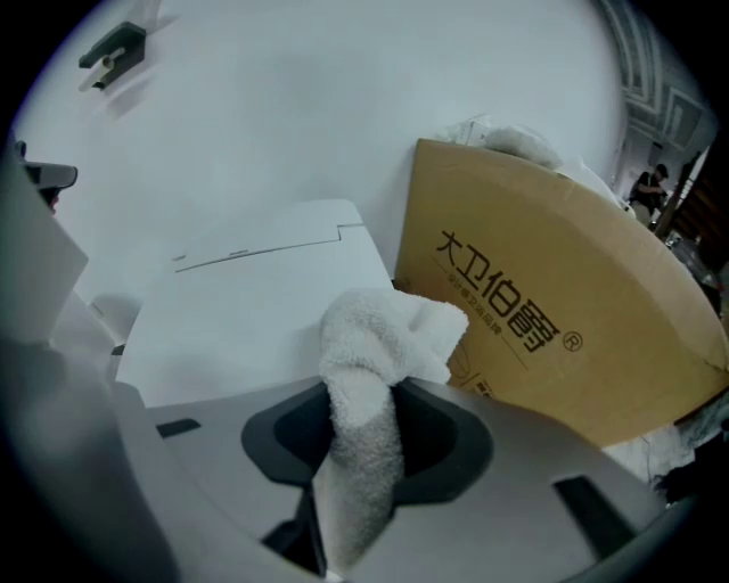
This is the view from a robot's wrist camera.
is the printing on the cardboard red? No, it's black
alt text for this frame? Gripper holding a white cloth near a white toilet-like fixture
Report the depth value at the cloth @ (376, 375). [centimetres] 8.4
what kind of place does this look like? Indoor room with a white wall, looks like a bathroom fixture showroom or workshop
